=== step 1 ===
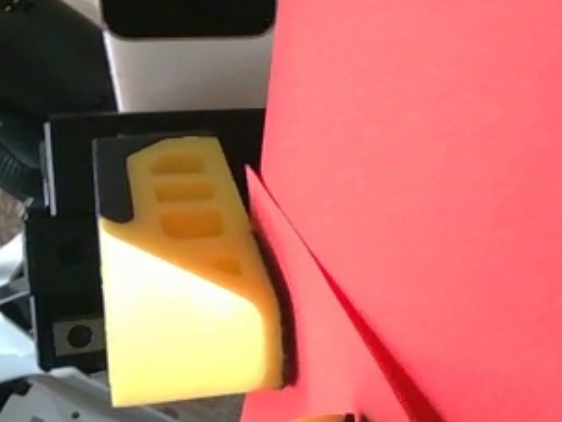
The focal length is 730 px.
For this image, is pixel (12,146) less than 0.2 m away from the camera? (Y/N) N
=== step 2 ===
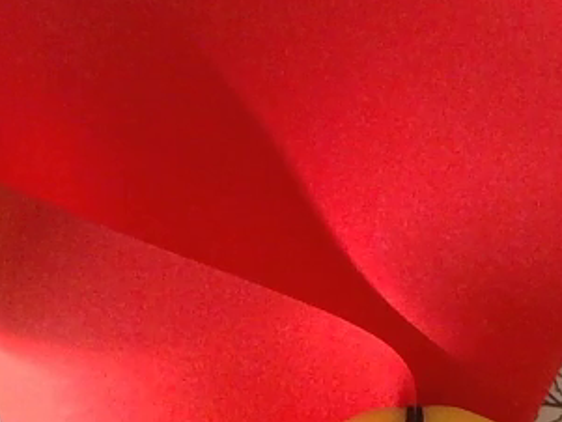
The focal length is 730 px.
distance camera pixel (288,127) I'd estimate 0.096 m.
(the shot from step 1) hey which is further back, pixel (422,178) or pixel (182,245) The more distant is pixel (182,245).
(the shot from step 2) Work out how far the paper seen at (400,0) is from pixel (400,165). Around 0.020 m, point to point.
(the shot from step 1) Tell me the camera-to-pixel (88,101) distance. Roughly 0.249 m.
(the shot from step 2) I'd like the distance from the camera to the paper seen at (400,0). It's 0.088 m away.
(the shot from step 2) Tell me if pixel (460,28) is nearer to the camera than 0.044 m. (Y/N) N
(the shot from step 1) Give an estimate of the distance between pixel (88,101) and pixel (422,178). ~0.191 m
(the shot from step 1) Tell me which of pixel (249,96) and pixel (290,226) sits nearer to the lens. It's pixel (290,226).
